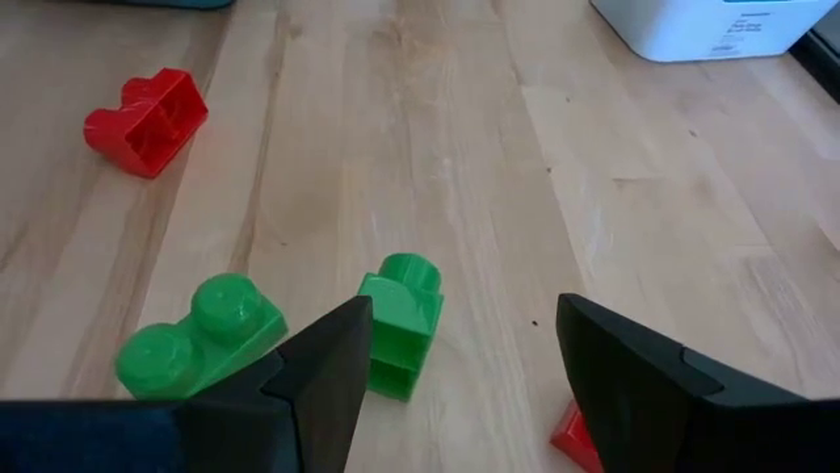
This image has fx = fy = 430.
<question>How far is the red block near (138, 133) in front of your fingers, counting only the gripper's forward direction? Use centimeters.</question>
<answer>14.3</answer>
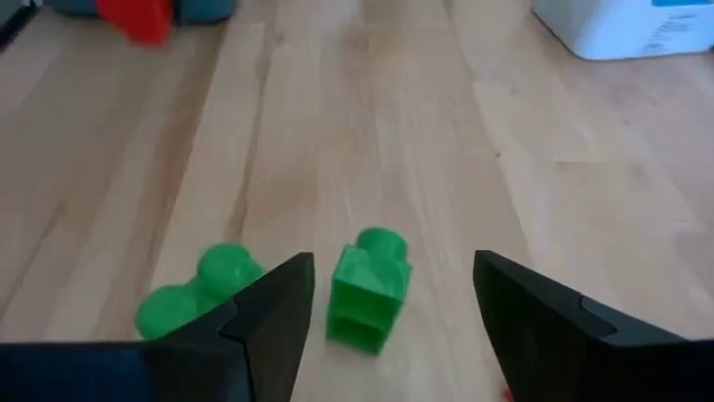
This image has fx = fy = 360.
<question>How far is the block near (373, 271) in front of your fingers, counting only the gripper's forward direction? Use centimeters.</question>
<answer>4.0</answer>
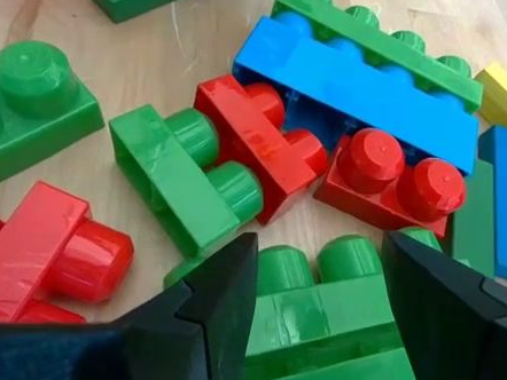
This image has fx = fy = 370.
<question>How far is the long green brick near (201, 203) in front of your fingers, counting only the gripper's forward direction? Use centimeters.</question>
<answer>3.4</answer>
